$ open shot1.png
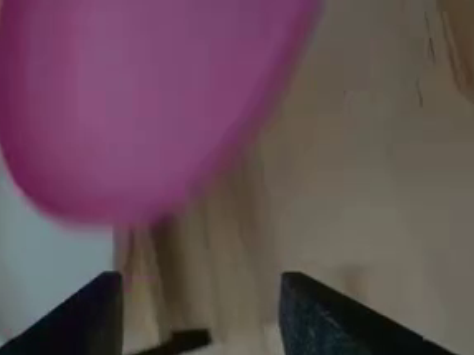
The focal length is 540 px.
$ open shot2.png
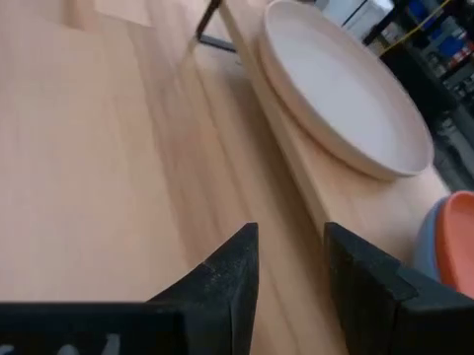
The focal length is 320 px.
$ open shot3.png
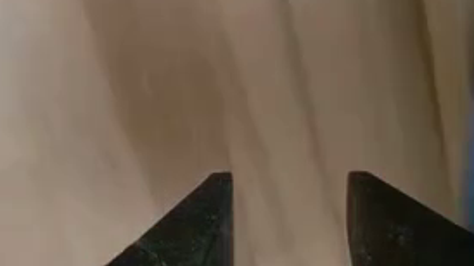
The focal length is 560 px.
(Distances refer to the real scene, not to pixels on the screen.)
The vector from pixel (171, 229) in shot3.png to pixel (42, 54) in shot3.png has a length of 0.075 m.
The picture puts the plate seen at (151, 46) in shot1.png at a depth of 0.200 m.
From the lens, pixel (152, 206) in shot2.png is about 0.182 m away.
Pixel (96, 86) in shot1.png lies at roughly 0.215 m from the camera.
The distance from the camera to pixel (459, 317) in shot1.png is 0.248 m.
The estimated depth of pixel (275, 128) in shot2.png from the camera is 0.215 m.
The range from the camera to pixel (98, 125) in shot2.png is 0.192 m.
